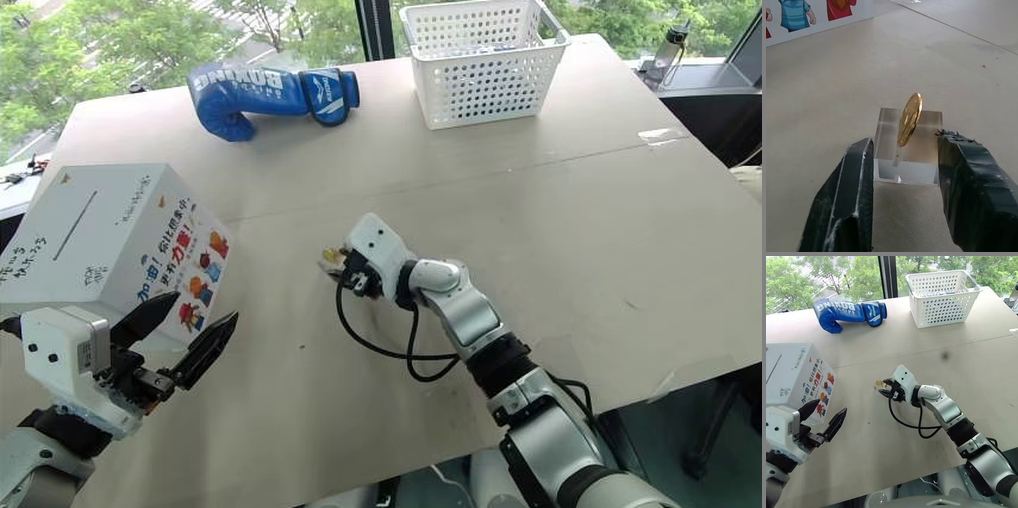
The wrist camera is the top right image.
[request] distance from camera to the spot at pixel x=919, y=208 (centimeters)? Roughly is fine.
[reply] around 11 centimeters
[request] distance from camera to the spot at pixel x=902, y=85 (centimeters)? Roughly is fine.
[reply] around 16 centimeters
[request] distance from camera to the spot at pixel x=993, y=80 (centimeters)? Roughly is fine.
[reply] around 16 centimeters
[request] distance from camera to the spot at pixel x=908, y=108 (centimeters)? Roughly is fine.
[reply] around 11 centimeters
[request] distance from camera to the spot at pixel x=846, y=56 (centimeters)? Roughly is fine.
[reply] around 19 centimeters
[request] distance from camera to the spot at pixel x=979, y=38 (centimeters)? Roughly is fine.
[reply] around 20 centimeters
